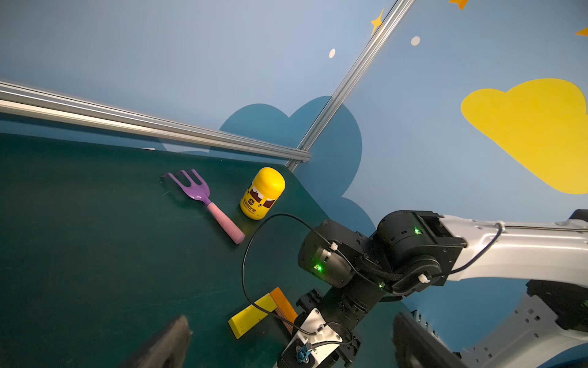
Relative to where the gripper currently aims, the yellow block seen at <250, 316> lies 3 in left and 8 in down.
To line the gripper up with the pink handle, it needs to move 5 in left.
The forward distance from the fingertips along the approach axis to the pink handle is 11 in.
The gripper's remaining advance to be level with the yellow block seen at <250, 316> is 6 in.
